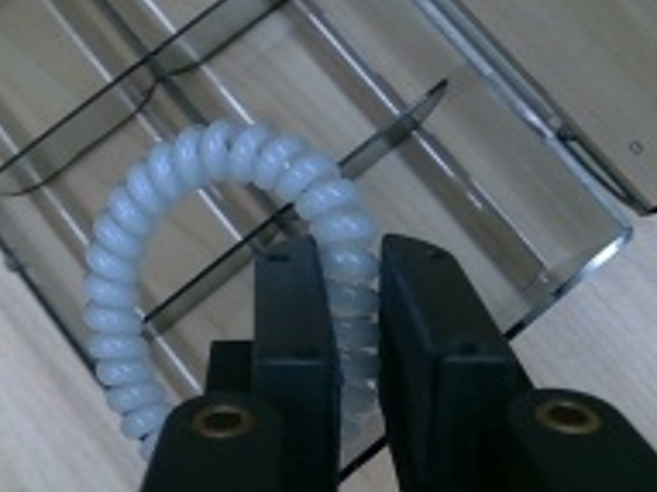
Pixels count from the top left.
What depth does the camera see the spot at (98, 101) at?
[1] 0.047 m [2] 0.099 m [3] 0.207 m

[3]

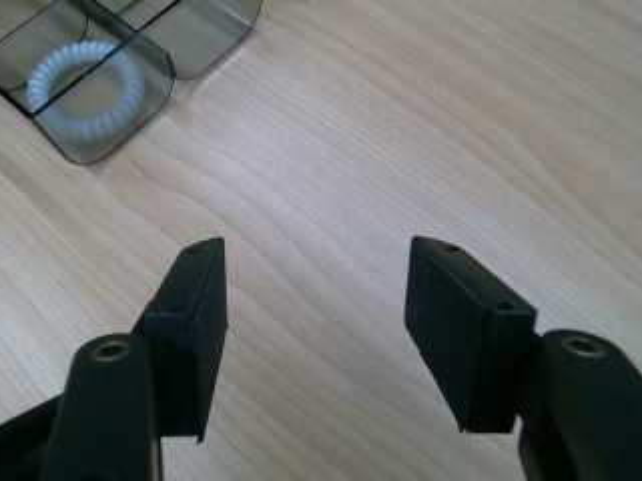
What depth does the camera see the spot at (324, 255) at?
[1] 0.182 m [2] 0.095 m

[1]

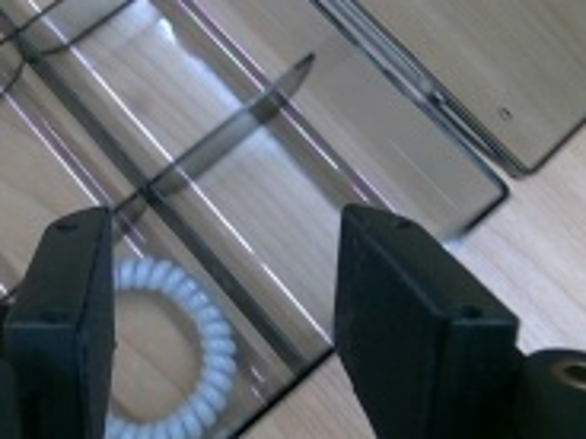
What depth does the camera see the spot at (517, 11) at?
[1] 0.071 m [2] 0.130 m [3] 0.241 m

[3]

